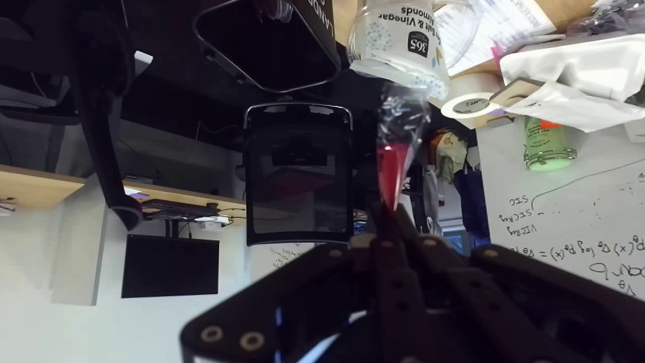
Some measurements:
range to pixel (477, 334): 8 cm
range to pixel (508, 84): 71 cm
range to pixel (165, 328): 246 cm
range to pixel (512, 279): 11 cm
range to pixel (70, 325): 203 cm
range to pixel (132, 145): 278 cm
